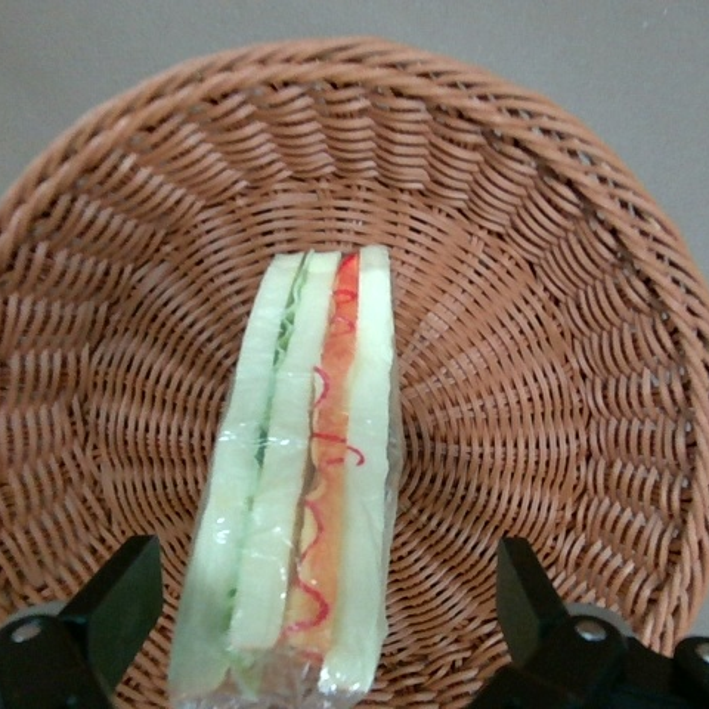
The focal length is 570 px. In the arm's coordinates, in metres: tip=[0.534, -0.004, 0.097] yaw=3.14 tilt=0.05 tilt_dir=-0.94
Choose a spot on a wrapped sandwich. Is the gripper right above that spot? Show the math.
Wrapped sandwich: at (306, 488)
Going straight down, the gripper lands at: (333, 545)
Error right in the image ≈ -0.007 m
Error up in the image ≈ 0.018 m
Image right, in the arm's axes = (cos(yaw), sin(yaw)) = (cos(3.14), sin(3.14)) = (-1.000, 0.002)
Image up, in the arm's axes = (-sin(yaw), cos(yaw)) = (-0.002, -1.000)
Move = error right × image right + error up × image up = -0.007 × (-1.000, 0.002) + 0.018 × (-0.002, -1.000) = (0.007, -0.018) m
Goal = tip + move = (0.534, -0.004) + (0.007, -0.018) = (0.541, -0.022) m
Distance to move = √(0.007² + (-0.018)²) = 0.019 m
Lined up (within 0.02 m)? 0.019 < 0.02, so yes
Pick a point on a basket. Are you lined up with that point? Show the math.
Basket: at (594, 384)
Going straight down, the gripper lands at: (333, 545)
Error right in the image ≈ 0.101 m
Error up in the image ≈ 0.031 m
Image right, in the arm's axes = (cos(yaw), sin(yaw)) = (cos(3.14), sin(3.14)) = (-1.000, 0.002)
Image up, in the arm's axes = (-sin(yaw), cos(yaw)) = (-0.002, -1.000)
Move = error right × image right + error up × image up = 0.101 × (-1.000, 0.002) + 0.031 × (-0.002, -1.000) = (-0.101, -0.031) m
Goal = tip + move = (0.534, -0.004) + (-0.101, -0.031) = (0.433, -0.035) m
Distance to move = √((-0.101)² + (-0.031)²) = 0.106 m
Lined up (within 0.02 m)? 0.106 ≥ 0.02, so no
